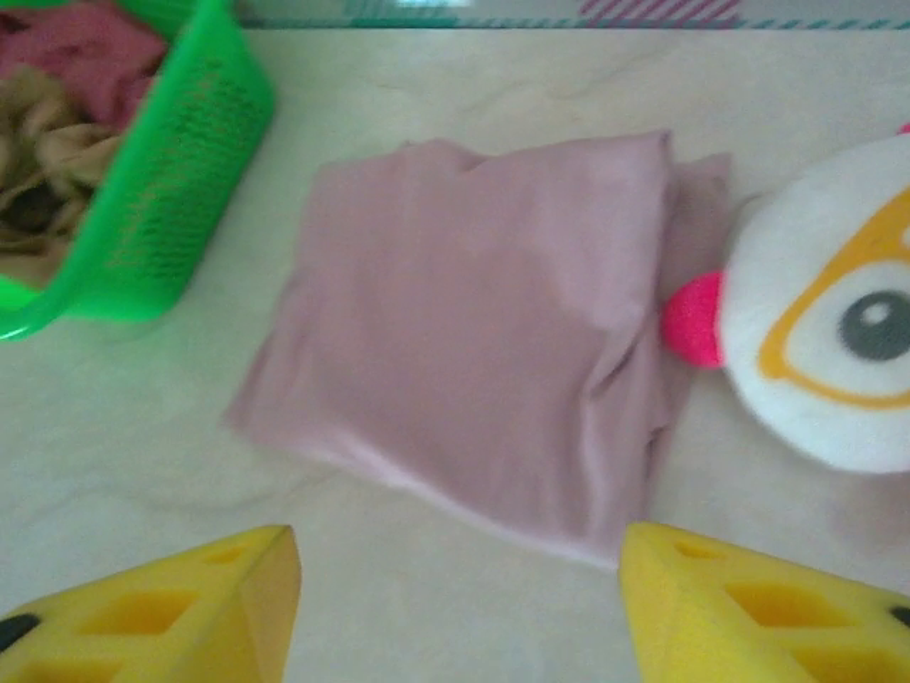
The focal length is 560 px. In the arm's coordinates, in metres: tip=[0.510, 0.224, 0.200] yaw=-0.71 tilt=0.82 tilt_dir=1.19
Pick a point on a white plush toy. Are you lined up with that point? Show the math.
White plush toy: pixel (839, 342)
Going straight down, the gripper lands at: (580, 533)
Error right in the picture ≈ 0.092 m
Error up in the picture ≈ 0.058 m
Picture right, in the arm's axes = (cos(yaw), sin(yaw)) = (cos(-0.71), sin(-0.71)) = (0.758, -0.652)
Picture up, in the arm's axes = (-sin(yaw), cos(yaw)) = (0.652, 0.758)
Move = error right × picture right + error up × picture up = 0.092 × (0.758, -0.652) + 0.058 × (0.652, 0.758) = (0.108, -0.016) m
Goal = tip + move = (0.510, 0.224) + (0.108, -0.016) = (0.618, 0.208) m
Distance to move = √(0.108² + (-0.016)²) = 0.109 m
Lined up (within 0.02 m)? 0.109 ≥ 0.02, so no
